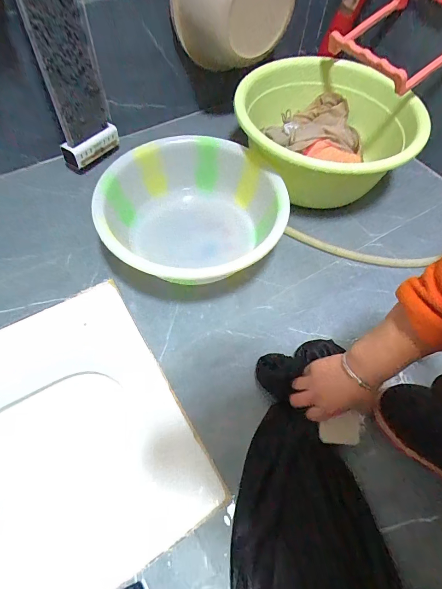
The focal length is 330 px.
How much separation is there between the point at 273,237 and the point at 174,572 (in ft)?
1.647

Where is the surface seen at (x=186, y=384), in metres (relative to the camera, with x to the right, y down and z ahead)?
(-0.058, 0.150, 0.553)

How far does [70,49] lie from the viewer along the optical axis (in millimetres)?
621

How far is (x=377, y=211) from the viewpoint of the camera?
77.2cm

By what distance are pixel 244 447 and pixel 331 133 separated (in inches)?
25.55

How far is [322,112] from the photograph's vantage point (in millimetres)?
829

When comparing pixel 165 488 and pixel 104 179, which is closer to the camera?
pixel 165 488

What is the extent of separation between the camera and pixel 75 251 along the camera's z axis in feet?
2.222

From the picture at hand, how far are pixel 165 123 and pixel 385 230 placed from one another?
0.634 metres

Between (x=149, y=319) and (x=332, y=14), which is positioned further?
(x=332, y=14)

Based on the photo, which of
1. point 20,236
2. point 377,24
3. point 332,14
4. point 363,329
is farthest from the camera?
point 332,14

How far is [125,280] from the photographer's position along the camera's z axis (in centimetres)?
64.3

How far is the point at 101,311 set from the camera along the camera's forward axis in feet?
2.002

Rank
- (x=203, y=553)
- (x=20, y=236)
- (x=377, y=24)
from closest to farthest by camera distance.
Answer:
(x=203, y=553), (x=20, y=236), (x=377, y=24)

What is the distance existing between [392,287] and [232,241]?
1.113 ft

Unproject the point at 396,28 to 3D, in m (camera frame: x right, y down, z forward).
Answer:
(0.408, -0.619, 0.767)

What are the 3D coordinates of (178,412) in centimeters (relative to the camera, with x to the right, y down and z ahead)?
(-6.8, 18.9, 52.7)

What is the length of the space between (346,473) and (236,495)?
0.167 metres

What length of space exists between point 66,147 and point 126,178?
7.93 inches

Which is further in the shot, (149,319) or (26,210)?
(26,210)

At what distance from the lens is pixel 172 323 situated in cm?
60.1

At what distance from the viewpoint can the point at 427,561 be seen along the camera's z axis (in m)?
0.441

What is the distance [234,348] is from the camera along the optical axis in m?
0.585
